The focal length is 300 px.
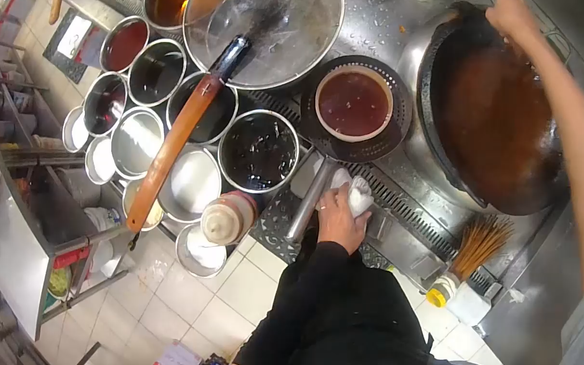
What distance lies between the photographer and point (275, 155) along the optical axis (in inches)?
24.00

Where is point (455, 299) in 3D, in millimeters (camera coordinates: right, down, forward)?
(422, 298, 639)

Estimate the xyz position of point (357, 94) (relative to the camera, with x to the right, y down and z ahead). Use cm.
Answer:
(12.3, -17.3, 54.9)

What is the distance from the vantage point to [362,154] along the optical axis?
2.156 ft

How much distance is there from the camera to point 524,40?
11.17 inches

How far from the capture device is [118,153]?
1.992 feet

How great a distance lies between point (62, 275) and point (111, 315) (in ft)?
2.967

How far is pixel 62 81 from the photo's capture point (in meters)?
1.664

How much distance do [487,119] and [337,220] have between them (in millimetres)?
415

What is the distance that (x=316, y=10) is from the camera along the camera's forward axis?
48.7cm

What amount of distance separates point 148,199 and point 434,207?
0.669 meters

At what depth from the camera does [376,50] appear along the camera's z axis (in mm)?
683

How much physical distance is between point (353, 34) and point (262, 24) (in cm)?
28.5

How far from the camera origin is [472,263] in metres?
0.600

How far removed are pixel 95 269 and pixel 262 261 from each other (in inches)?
38.93

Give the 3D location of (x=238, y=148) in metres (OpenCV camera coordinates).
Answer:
(-0.117, -0.074, 0.635)

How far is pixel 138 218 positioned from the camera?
0.544m
